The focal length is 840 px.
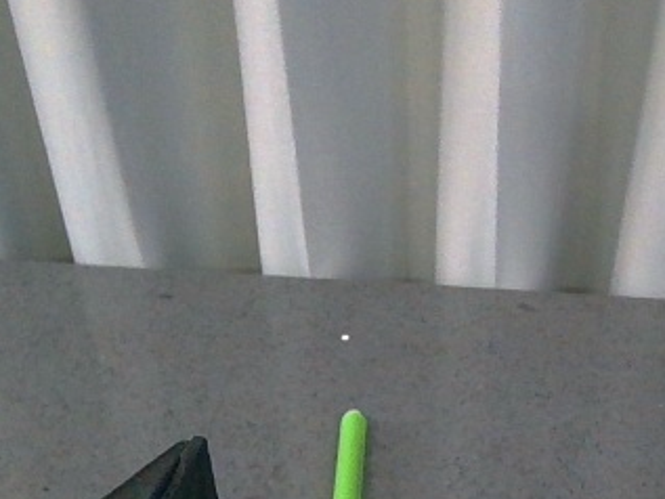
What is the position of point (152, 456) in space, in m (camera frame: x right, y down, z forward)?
(-0.106, 0.124, 0.515)

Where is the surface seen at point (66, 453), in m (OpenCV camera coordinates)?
(-0.157, 0.123, 0.523)

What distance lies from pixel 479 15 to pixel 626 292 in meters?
0.26

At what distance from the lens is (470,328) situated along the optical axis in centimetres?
62.4

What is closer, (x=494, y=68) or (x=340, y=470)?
(x=340, y=470)

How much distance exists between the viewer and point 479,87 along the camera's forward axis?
1.924 ft

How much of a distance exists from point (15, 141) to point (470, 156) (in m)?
0.37

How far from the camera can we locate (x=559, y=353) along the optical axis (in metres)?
0.59

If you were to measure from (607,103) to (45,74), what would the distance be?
41.0 cm

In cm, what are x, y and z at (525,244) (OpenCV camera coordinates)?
(15.3, -0.4, 65.0)

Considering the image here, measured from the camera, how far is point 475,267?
2.178 feet

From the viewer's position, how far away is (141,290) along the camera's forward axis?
69.4 centimetres

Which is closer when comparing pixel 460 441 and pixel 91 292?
pixel 460 441

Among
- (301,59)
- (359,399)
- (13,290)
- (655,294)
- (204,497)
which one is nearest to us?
(204,497)

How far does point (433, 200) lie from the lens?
671 mm

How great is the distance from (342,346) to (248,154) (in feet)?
0.59

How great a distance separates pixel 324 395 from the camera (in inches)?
22.06

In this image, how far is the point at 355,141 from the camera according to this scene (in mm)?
657

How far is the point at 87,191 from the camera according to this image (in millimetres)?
696

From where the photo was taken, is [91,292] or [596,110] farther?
[91,292]

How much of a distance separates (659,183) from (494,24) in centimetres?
17.5

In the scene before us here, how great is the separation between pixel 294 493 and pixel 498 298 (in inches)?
10.28

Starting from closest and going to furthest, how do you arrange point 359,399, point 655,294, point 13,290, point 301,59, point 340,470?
point 340,470 → point 359,399 → point 301,59 → point 655,294 → point 13,290
